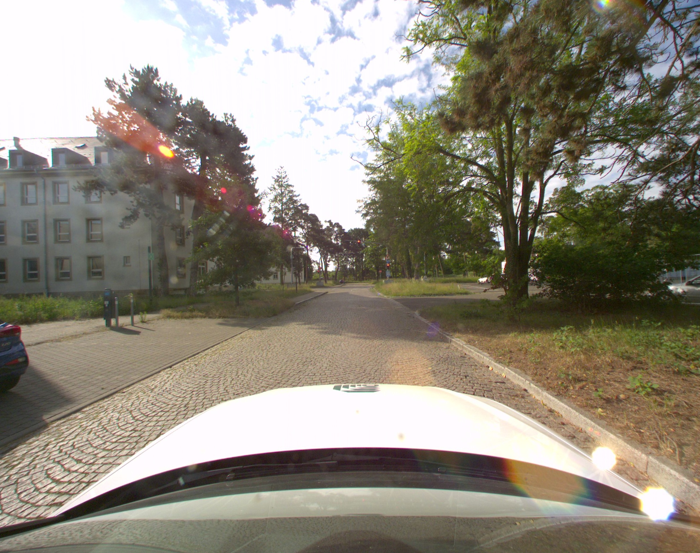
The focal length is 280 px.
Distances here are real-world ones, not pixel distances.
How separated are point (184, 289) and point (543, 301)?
3219cm

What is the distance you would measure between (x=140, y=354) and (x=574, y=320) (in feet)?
37.1

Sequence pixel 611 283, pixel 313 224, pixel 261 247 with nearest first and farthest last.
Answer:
1. pixel 611 283
2. pixel 261 247
3. pixel 313 224

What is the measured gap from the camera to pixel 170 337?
8.56 m

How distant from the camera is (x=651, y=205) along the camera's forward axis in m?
6.94

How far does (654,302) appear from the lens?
8.11 metres

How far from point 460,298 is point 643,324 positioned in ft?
40.3

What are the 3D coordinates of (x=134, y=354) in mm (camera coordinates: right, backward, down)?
(-5032, -6540, 1805)

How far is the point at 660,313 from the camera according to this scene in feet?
25.1

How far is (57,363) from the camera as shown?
233 inches

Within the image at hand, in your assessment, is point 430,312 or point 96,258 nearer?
point 430,312

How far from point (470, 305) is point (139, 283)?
91.9 ft

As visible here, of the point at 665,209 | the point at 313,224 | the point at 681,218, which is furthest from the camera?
the point at 313,224

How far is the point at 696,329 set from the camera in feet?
17.7

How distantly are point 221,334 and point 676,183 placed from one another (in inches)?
516

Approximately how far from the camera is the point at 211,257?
1506 cm

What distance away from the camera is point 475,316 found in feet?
27.4

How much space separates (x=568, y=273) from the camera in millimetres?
8417

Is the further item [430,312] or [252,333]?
[430,312]

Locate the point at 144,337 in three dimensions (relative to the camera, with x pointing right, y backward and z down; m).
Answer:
(-6.34, -8.66, 1.85)

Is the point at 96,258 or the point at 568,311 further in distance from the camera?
the point at 96,258

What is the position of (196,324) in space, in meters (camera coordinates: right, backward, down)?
(-6.07, -11.11, 1.86)

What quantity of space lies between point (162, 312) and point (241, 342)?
33.9 feet
